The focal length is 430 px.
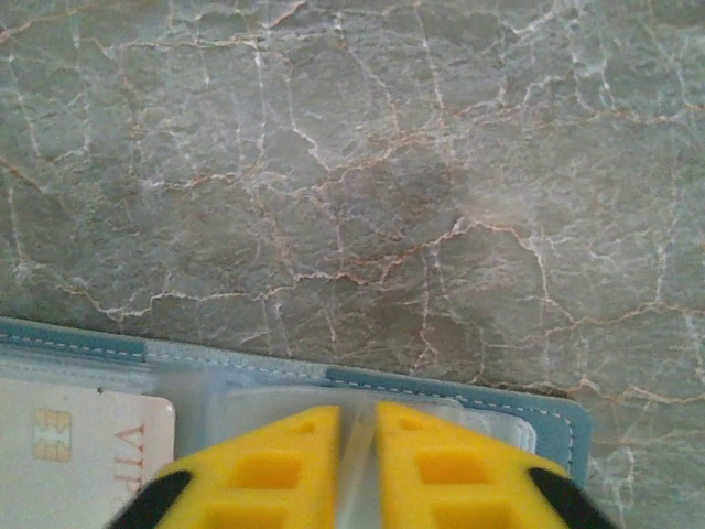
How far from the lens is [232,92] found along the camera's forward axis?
9.4 centimetres

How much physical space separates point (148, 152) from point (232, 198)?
2.2 cm

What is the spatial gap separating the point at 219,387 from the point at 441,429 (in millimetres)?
51

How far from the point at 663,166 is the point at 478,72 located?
0.141 ft

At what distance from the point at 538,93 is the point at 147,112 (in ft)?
0.280

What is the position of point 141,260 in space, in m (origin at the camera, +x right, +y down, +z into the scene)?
(-0.050, 0.000, 0.100)

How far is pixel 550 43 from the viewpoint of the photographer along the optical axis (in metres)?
0.088

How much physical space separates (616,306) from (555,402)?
0.024 meters

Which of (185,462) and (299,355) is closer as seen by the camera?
(185,462)

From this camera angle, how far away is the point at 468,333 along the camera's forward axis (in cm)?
9.5

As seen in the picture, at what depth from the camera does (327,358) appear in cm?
9.9

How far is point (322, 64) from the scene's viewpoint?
0.302 ft

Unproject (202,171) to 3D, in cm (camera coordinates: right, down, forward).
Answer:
(-3.5, -2.0, 9.7)

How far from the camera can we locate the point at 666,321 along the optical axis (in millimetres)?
91

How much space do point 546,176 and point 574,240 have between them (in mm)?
15

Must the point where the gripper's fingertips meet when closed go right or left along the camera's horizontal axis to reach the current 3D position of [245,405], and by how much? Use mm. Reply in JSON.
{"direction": "left", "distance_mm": 26}

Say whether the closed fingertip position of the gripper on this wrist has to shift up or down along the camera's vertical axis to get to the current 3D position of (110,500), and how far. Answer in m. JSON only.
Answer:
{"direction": "down", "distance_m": 0.017}

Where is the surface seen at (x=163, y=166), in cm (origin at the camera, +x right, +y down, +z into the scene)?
(-4.4, -2.1, 9.8)

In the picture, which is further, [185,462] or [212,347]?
[212,347]

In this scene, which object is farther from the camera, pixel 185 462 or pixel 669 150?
pixel 669 150

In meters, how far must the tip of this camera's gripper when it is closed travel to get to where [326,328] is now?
0.022

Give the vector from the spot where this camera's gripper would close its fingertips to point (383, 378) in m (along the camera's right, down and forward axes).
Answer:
(0.006, -0.009, 0.003)

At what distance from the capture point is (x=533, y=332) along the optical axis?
0.307 ft

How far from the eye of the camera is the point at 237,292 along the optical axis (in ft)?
0.324

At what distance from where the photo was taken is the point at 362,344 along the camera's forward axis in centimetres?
9.7
